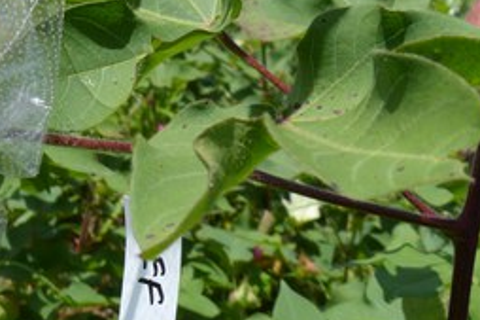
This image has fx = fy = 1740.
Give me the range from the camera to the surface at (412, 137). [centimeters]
41.5
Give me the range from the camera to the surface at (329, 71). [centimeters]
46.4
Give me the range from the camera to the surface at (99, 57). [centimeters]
52.4
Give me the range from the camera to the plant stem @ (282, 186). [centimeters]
48.4
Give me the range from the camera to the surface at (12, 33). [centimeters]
50.4
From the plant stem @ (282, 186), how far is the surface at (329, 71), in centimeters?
3.9
